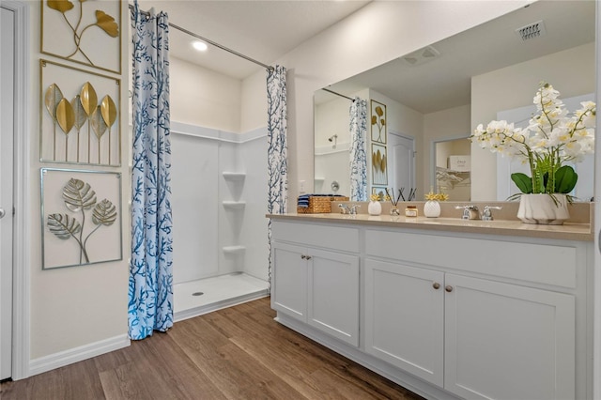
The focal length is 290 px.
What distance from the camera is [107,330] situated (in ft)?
6.31

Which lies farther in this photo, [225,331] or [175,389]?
[225,331]

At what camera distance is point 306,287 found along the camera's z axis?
6.72 feet

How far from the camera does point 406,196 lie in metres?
2.13

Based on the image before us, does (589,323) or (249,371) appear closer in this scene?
(589,323)

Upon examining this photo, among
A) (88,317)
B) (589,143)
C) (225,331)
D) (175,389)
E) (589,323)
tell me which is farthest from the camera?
(225,331)

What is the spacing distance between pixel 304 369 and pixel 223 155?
8.98 feet

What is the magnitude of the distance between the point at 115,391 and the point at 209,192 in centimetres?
234

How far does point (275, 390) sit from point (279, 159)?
1991mm

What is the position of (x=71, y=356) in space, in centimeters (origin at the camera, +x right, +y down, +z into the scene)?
(-142, 97, 178)

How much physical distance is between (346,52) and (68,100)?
6.79 feet

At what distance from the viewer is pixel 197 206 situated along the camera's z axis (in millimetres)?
3473

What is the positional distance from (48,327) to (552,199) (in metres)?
2.80

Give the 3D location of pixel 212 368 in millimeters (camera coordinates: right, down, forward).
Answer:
(-523, 1005, 1718)

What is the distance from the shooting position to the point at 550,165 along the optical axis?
1.36 meters

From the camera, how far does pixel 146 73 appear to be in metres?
2.16

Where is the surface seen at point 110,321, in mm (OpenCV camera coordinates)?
(-1277, 817, 1936)

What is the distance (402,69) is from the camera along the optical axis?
2.13m

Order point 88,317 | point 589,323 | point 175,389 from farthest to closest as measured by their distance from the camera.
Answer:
point 88,317 → point 175,389 → point 589,323

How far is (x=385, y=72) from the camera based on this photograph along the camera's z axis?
2.21 m

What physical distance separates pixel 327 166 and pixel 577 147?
5.66ft

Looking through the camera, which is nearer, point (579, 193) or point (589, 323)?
point (589, 323)

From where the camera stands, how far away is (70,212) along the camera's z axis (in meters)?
1.79
